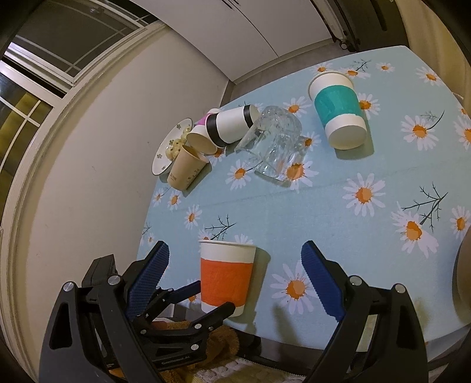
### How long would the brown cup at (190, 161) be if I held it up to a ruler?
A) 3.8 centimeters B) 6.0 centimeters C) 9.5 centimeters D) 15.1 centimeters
C) 9.5 centimeters

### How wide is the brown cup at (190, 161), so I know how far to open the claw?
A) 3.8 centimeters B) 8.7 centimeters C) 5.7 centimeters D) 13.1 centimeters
C) 5.7 centimeters

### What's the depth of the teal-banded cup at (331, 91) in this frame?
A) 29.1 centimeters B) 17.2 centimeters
B) 17.2 centimeters

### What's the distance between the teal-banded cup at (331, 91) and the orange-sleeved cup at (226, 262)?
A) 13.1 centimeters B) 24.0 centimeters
B) 24.0 centimeters

